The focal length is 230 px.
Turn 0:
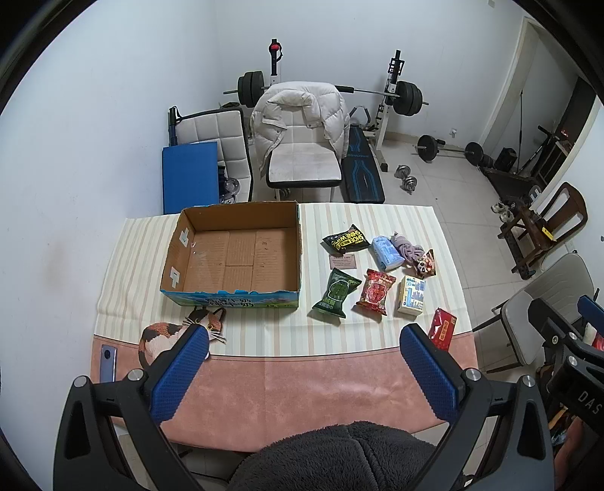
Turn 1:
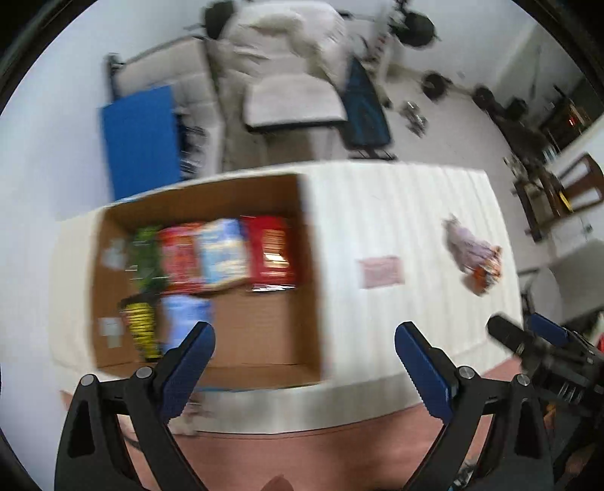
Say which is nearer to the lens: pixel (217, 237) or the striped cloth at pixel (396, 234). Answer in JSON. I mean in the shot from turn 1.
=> {"estimate": "pixel (217, 237)"}
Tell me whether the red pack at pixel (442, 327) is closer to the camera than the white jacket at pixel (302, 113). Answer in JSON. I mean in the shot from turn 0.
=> {"estimate": true}
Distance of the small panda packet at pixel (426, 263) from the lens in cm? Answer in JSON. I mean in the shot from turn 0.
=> {"estimate_cm": 57.4}
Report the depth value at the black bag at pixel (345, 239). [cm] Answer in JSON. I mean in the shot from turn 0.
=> {"estimate_cm": 62.7}
